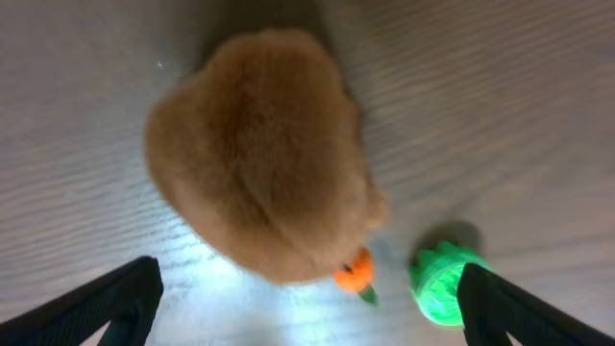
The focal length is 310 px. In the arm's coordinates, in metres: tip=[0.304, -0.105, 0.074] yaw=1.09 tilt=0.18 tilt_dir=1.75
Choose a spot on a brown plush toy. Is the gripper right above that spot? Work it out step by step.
Brown plush toy: at (259, 172)
Where the gripper would land: (298, 256)
Gap right in the image ≈ -0.012 m
Gap up in the image ≈ 0.030 m
Image right, in the arm's axes = (cos(yaw), sin(yaw)) = (cos(1.09), sin(1.09)) = (0.462, 0.887)
Image up, in the arm's axes = (-sin(yaw), cos(yaw)) = (-0.887, 0.462)
Move = gap right × image right + gap up × image up = -0.012 × (0.462, 0.887) + 0.030 × (-0.887, 0.462) = (-0.032, 0.003) m
New position = tip + move = (0.304, -0.105) + (-0.032, 0.003) = (0.272, -0.102) m
Length of the move = √((-0.032)² + 0.003²) = 0.032 m
Lined up (within 0.02 m)? 0.032 ≥ 0.02, so no
